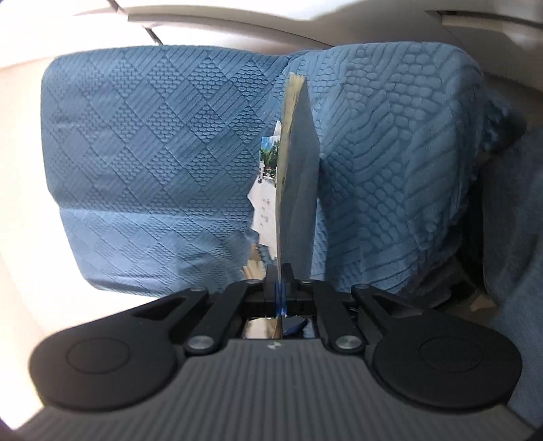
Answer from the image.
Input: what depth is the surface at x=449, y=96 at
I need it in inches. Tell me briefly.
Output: Looks like 4.8 in.
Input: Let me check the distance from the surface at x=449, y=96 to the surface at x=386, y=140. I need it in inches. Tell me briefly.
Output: The distance is about 2.7 in.
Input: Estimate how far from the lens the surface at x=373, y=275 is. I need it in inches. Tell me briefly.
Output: Roughly 7.8 in.
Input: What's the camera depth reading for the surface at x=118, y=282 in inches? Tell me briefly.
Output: The camera is 25.4 in from the surface at x=118, y=282.
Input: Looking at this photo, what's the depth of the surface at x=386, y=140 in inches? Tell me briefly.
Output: Maybe 7.3 in.
